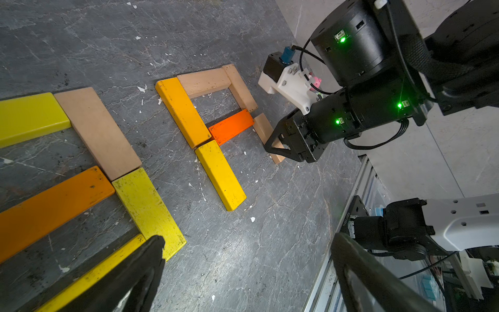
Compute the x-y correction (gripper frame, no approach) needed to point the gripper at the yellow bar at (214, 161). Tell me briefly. Shift 0.046 m left and 0.032 m down.
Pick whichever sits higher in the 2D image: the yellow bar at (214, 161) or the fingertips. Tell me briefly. The yellow bar at (214, 161) is higher in the 2D image.
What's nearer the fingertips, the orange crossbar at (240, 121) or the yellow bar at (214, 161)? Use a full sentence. Relative to the fingertips, the closer of the orange crossbar at (240, 121) and the yellow bar at (214, 161) is the yellow bar.
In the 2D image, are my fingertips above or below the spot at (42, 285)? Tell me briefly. The fingertips appear above the spot at (42, 285) in the 2D image.
